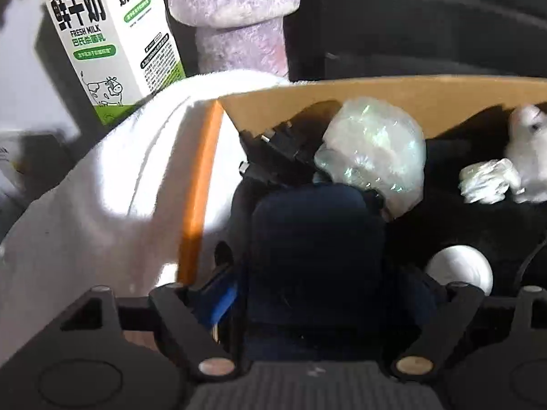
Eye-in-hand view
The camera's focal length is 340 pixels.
If the wrist camera were rolled a half turn about its viewing axis before the shot, which side of the shiny wrapped ball located at (375, 153) would the crumpled tissue located at (489, 177) appear on, right or left? Format: JSON
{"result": "left"}
If the crumpled tissue located at (489, 177) is handed over to where the dark blue zip pouch located at (316, 257) sits, which way does it travel in the image, right or left? Format: JSON
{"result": "left"}
If the image were rotated by two quarter turns, would the shiny wrapped ball located at (375, 153) sit on the right or left? Format: JSON
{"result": "left"}
To spot the milk carton located at (104, 3) near the beginning of an edge-to-edge sweep of the photo, should the sweep begin at the right or left edge? Format: JSON
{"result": "left"}
